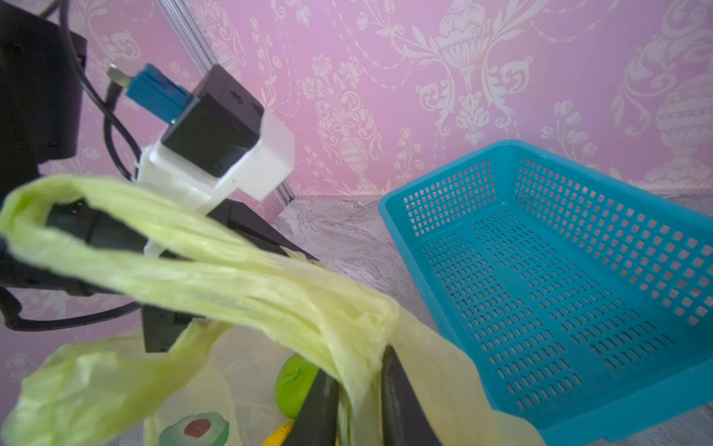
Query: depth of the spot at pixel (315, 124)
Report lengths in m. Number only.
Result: 0.634
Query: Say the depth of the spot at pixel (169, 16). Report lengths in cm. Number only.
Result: 57.4
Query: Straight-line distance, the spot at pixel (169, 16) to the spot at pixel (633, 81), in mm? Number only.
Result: 881
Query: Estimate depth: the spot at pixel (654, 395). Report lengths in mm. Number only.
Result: 163
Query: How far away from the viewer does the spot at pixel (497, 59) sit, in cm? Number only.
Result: 38.8
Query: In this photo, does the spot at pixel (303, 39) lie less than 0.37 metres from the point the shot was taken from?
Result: nope
